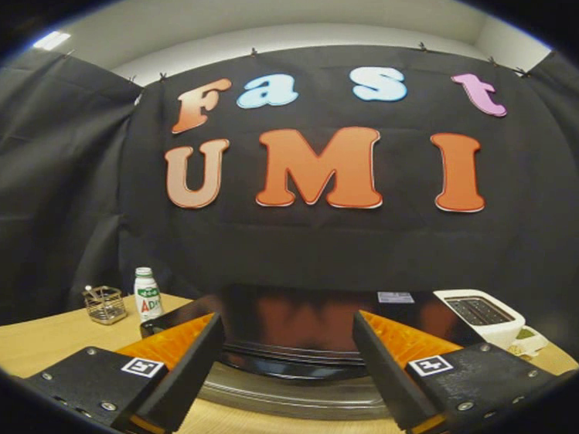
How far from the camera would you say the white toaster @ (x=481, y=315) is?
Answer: 13.0in
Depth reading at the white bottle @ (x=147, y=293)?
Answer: 19.0in
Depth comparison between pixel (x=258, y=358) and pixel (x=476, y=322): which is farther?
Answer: pixel (x=476, y=322)
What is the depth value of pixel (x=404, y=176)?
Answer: 25.8in
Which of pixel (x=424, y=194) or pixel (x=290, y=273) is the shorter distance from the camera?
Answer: pixel (x=424, y=194)
